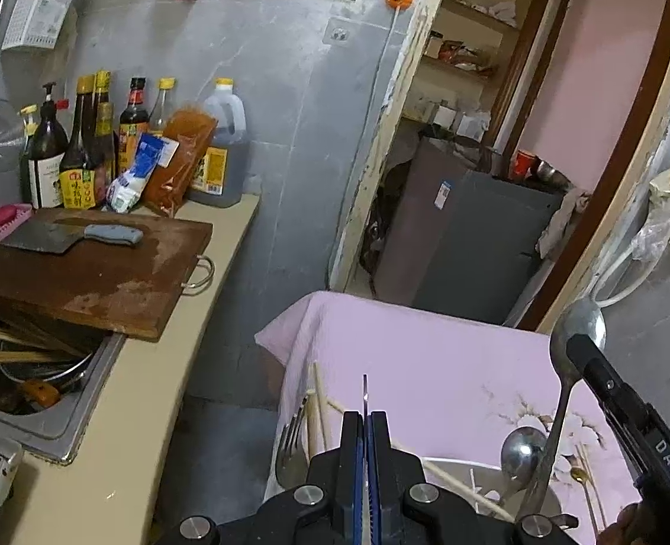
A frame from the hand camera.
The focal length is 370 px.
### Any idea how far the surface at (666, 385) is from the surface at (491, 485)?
As the crow flies, the surface at (666, 385) to the surface at (491, 485) is 867 mm.

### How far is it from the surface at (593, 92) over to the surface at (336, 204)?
The segment joining the surface at (593, 92) and the surface at (336, 204) has a length of 1270 mm.

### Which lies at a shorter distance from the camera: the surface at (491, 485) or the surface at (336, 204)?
Measured from the camera, the closer of the surface at (491, 485) and the surface at (336, 204) is the surface at (491, 485).

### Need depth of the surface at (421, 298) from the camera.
The image puts the surface at (421, 298) at a depth of 1382 mm.

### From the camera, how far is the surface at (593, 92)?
The surface at (593, 92) appears at a camera distance of 1111 mm.

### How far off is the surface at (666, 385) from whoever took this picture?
Measured from the camera, the surface at (666, 385) is 619 mm away.

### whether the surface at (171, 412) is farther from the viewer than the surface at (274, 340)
No.

